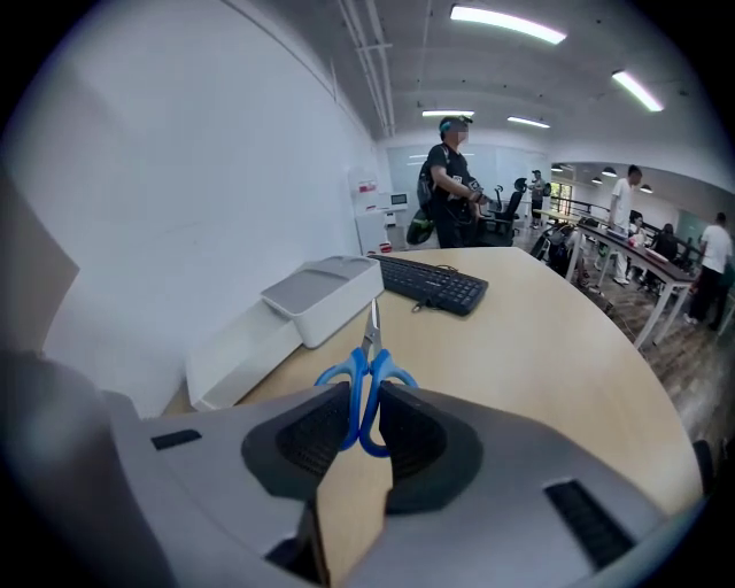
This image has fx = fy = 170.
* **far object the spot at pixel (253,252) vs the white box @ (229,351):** the spot at pixel (253,252)
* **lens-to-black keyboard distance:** 40.2 centimeters
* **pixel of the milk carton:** not visible
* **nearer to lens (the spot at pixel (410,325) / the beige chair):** not in view
